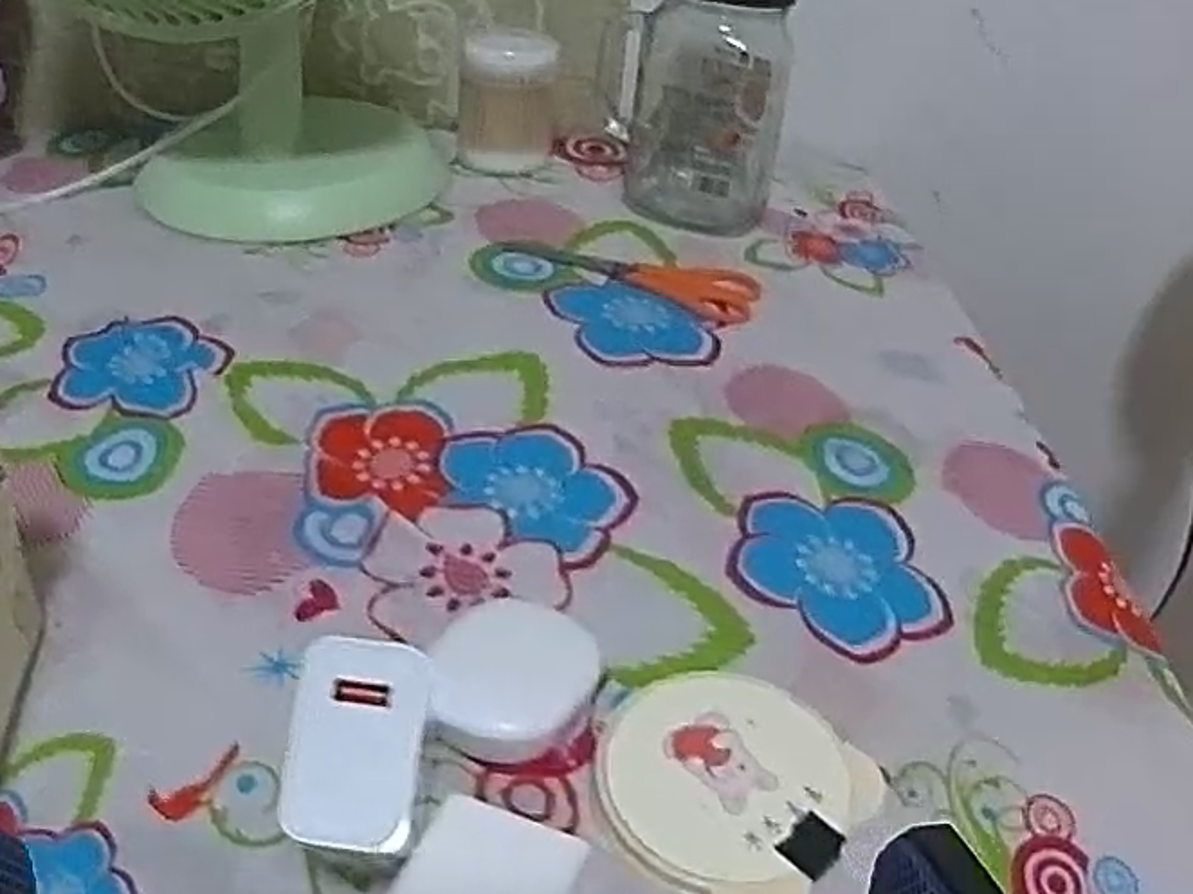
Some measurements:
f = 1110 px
1. The white charger at (352, 766) never gets reached by a sideways scan starting at the image centre if the scan goes which way, right or left?
(1) left
(2) right
(2)
2. To put the cream round disc at (721, 784) on the opposite side of the white charger at (352, 766) in the camera's view, should it be moved right or left?
(1) left
(2) right
(1)
